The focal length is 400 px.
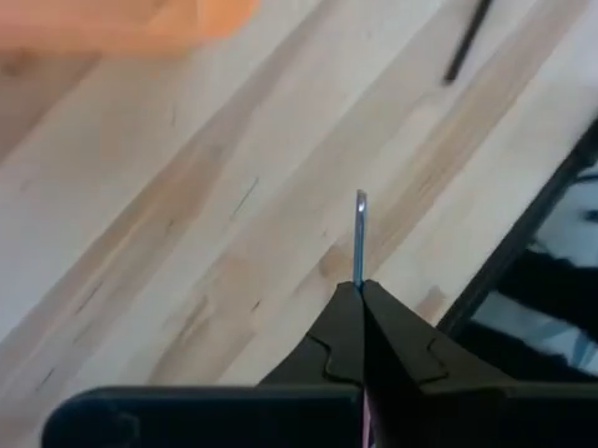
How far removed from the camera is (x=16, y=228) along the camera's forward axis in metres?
0.168

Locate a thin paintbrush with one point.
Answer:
(359, 237)

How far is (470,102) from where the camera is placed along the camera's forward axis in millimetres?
233

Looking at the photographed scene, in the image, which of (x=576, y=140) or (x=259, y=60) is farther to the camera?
(x=576, y=140)

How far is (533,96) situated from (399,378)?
0.251 m

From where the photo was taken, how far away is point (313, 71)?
0.649 feet

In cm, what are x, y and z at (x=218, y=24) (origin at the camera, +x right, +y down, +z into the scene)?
(-3.5, -8.8, 17.9)

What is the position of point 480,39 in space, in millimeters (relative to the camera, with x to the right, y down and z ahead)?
(105, -107, 227)

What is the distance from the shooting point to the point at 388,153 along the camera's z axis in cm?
22.1

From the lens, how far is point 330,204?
0.214m

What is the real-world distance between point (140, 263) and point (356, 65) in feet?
0.468

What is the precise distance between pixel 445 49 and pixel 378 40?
0.044 meters

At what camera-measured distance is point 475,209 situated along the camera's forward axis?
9.82 inches

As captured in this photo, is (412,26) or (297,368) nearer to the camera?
(297,368)

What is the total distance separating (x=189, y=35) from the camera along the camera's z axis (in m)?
0.176

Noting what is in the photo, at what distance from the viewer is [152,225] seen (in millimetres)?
186

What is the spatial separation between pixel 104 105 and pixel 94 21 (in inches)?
1.25

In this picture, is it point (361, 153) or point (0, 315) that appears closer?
point (0, 315)
